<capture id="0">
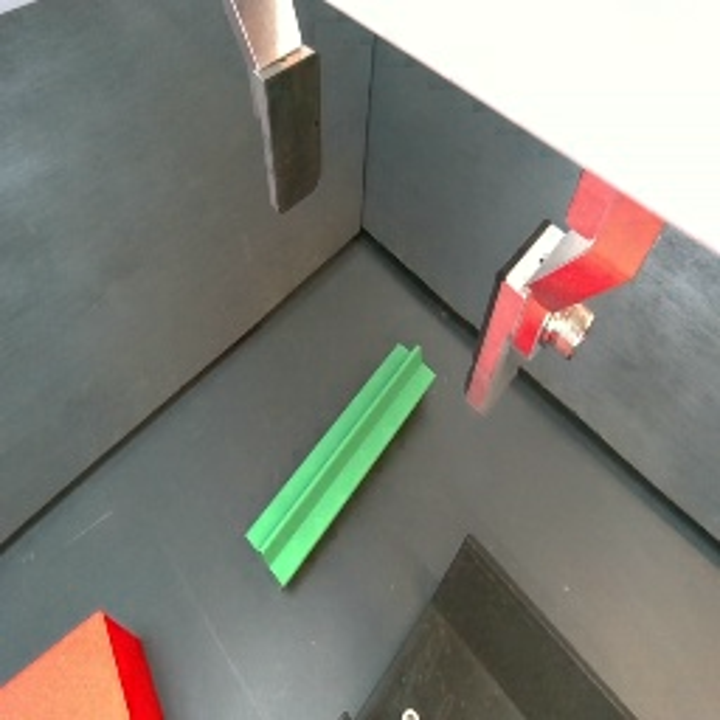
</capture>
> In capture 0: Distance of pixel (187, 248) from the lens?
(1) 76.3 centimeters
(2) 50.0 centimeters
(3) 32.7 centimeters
3
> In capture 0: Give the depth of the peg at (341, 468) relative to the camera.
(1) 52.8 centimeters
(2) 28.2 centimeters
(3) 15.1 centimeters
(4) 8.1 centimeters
2
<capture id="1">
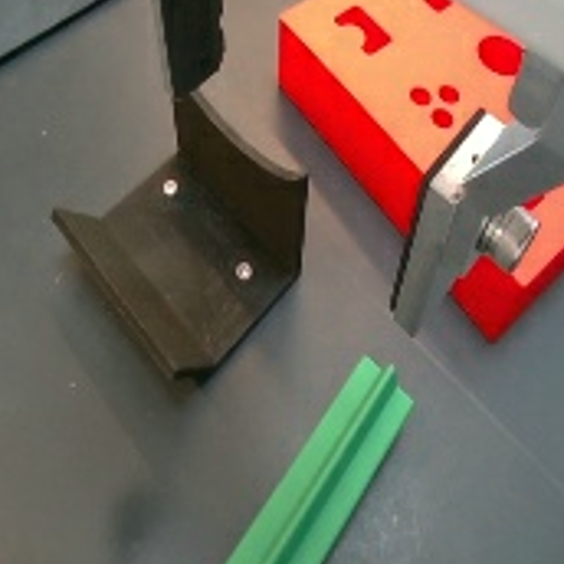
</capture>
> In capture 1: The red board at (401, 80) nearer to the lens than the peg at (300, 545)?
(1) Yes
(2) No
2
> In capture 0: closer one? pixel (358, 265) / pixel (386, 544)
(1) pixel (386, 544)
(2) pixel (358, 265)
1
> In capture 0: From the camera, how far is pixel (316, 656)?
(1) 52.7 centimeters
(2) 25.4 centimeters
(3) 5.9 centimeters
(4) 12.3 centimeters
2
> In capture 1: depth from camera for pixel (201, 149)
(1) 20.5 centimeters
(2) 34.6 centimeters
2
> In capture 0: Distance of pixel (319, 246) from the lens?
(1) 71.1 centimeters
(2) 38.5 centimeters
2
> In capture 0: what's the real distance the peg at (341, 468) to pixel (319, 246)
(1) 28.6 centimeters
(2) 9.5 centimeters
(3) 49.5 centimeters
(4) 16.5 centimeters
4
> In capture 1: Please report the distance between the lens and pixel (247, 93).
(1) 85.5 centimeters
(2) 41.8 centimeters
2
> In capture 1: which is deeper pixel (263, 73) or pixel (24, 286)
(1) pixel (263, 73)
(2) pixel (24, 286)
1
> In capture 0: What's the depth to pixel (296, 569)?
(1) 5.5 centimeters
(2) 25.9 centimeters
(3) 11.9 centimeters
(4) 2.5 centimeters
2
